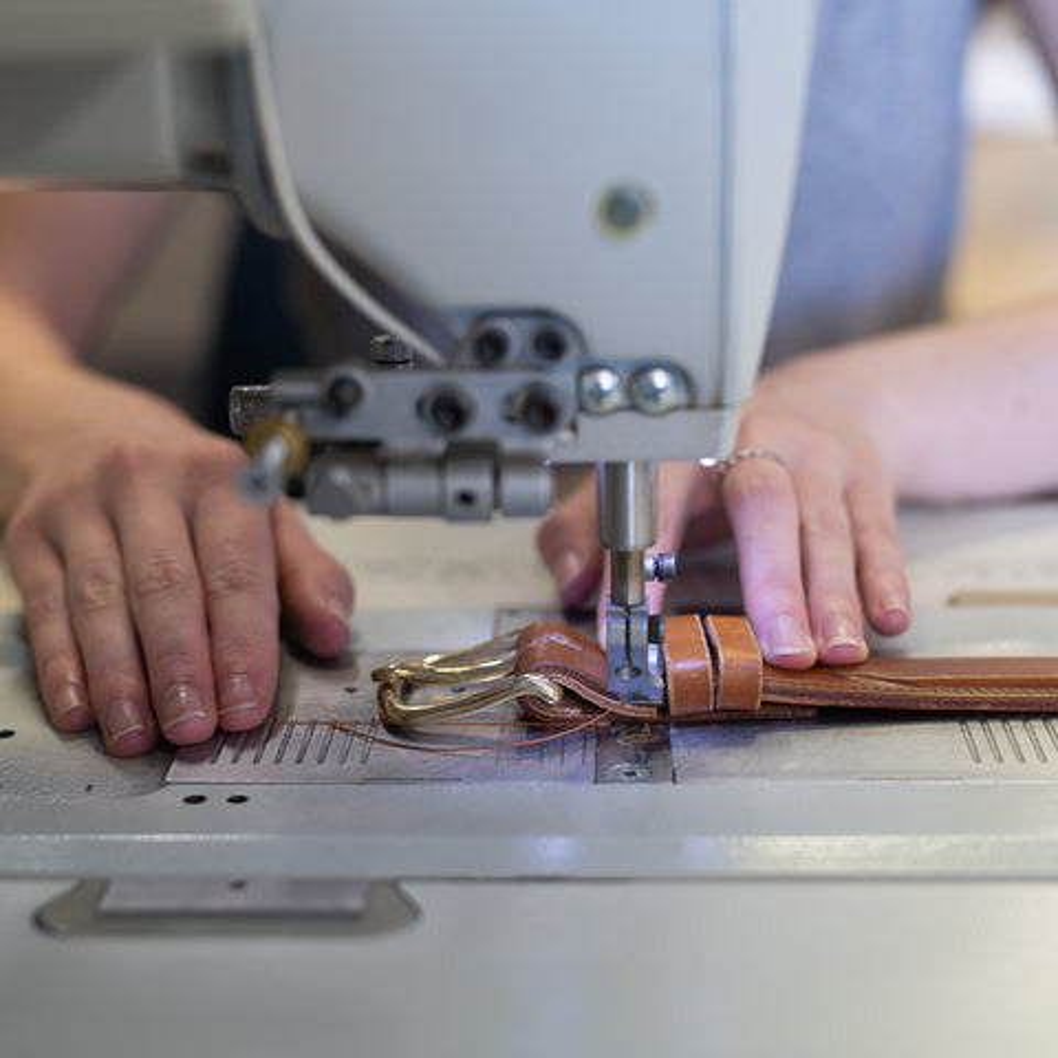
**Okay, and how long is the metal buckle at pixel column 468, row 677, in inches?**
End to end, the metal buckle at pixel column 468, row 677 spans about 2.1in.

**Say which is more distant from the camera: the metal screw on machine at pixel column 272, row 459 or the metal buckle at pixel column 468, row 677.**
Out of the metal screw on machine at pixel column 272, row 459 and the metal buckle at pixel column 468, row 677, the one further from the camera is the metal buckle.

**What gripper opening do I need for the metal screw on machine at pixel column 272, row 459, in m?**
The metal screw on machine at pixel column 272, row 459 is roughly 0.016m across.

